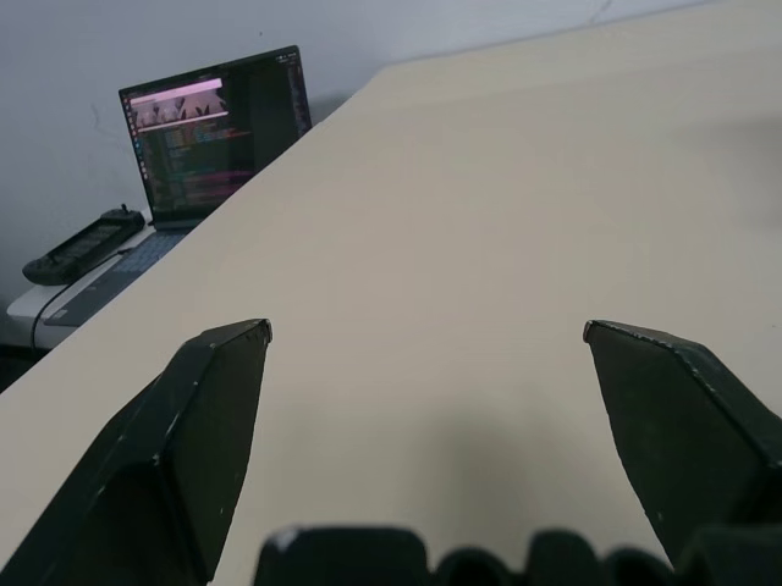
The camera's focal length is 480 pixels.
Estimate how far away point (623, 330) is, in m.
0.090
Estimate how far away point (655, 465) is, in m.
0.079
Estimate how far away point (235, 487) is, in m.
0.081
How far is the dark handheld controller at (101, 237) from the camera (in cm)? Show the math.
Physical size ≈ 19.4 cm
Edge pixels: (34, 283), (141, 212)
Apparent size = √((141 − 34)² + (283 − 212)²) = 128 px
Distance from the camera = focal length × physical size ÷ apparent size = 480 × 19.4 ÷ 128 = 72.8 cm
